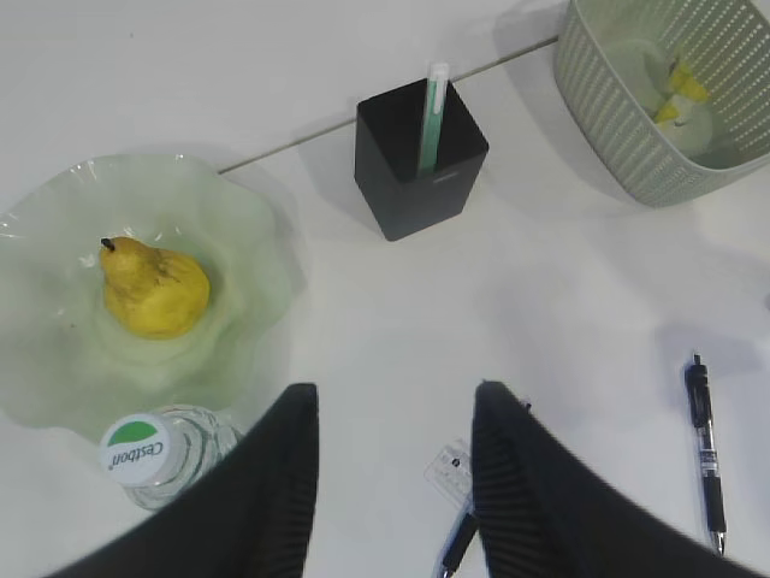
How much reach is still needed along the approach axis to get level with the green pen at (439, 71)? about 13.8in
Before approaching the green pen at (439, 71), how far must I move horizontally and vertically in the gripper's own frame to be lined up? 1.3in right, then 2.0in up
